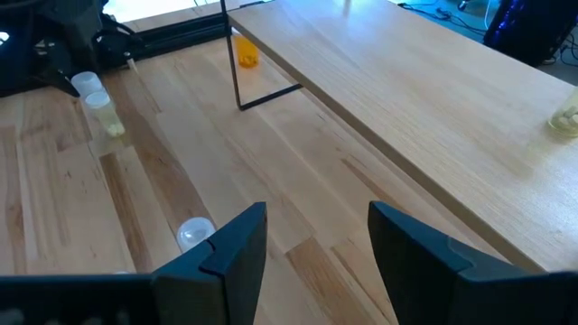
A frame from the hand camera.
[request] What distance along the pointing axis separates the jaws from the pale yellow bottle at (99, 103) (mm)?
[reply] 273 millimetres
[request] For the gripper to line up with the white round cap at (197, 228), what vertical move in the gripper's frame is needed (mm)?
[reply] 86 millimetres down
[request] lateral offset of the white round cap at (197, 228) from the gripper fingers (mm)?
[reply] 96 millimetres left
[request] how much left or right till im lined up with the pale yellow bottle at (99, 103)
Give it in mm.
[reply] 258 millimetres left
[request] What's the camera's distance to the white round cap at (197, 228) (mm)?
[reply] 254 millimetres
